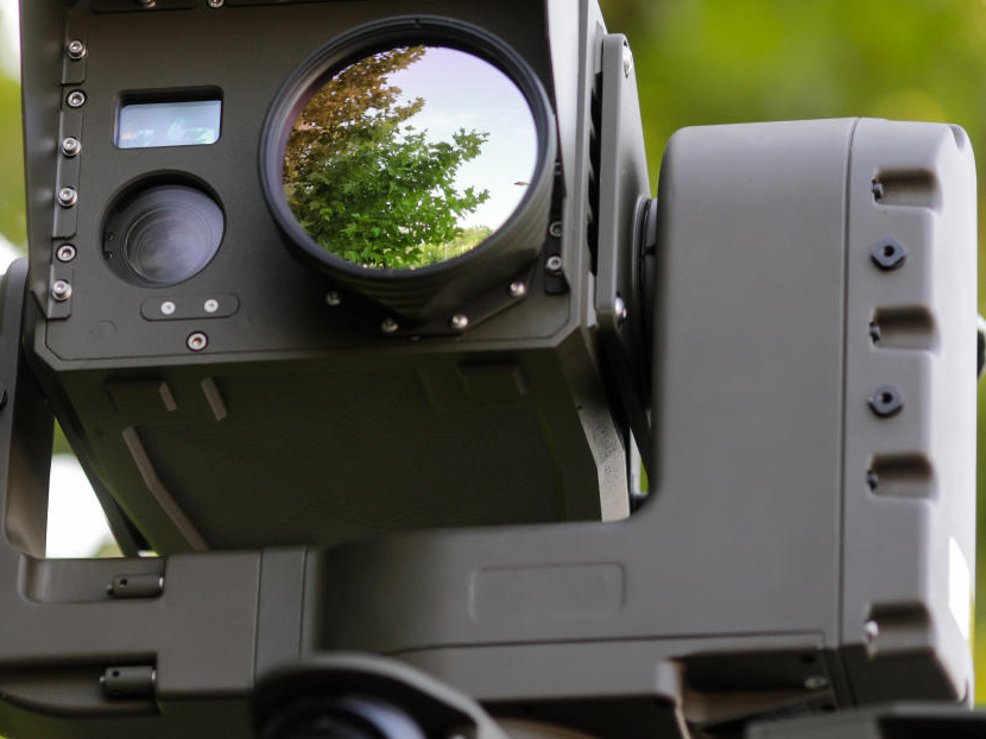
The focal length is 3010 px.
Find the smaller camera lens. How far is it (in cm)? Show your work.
Position in the image: (164, 235)
Endpoints: (109, 258), (222, 213)
Size in the image = √((222 − 109)² + (258 − 213)²) = 122 px
Physical size ≈ 5.4 cm
Depth = focal length × physical size / size in the image = 3010 × 5.4 / 122 = 133.2 cm
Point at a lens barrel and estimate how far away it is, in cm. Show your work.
Position in the image: (411, 164)
Endpoints: (296, 70), (535, 258)
Size in the image = √((535 − 296)² + (258 − 70)²) = 304 px
Physical size ≈ 13.1 cm
Depth = focal length × physical size / size in the image = 3010 × 13.1 / 304 = 129.7 cm
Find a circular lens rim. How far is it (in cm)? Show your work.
Position in the image: (359, 52)
Endpoints: (259, 176), (539, 81)
Size in the image = √((539 − 259)² + (176 − 81)²) = 296 px
Physical size ≈ 12.9 cm
Depth = focal length × physical size / size in the image = 3010 × 12.9 / 296 = 131.2 cm
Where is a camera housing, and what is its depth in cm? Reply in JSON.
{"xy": [277, 297], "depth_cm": 131.5}
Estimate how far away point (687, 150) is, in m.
1.336
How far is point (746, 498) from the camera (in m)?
1.247
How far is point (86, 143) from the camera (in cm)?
137.3
